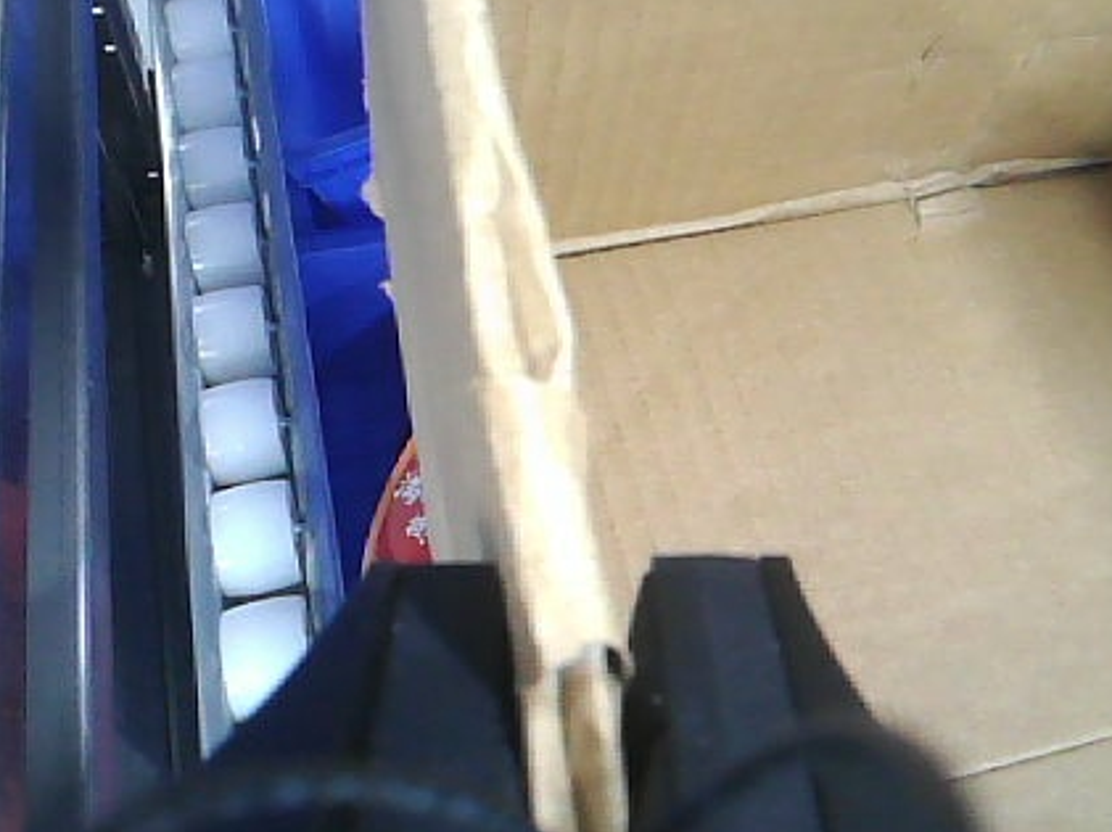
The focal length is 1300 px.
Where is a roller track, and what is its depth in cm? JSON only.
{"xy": [231, 357], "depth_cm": 43.0}
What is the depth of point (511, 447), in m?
0.102
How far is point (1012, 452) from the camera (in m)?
0.333
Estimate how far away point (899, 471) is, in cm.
32.7
